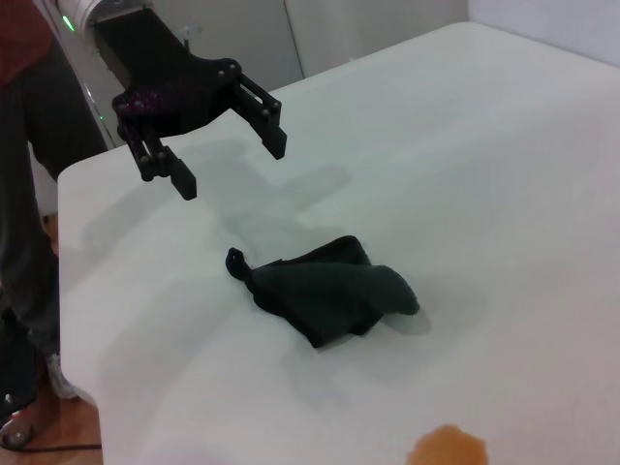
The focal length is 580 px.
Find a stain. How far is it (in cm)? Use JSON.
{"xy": [447, 446], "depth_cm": 30.6}
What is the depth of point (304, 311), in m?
0.395
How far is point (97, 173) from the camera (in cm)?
67.2
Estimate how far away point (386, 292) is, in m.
0.370
